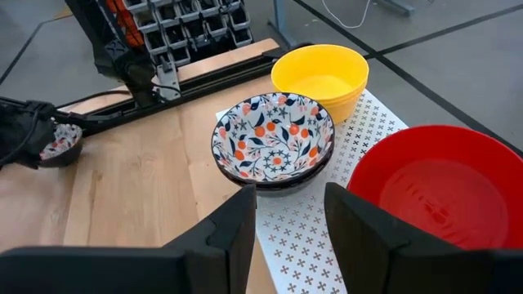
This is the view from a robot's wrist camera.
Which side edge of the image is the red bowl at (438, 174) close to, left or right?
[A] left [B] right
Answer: B
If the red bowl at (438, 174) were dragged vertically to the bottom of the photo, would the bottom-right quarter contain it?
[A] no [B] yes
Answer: B
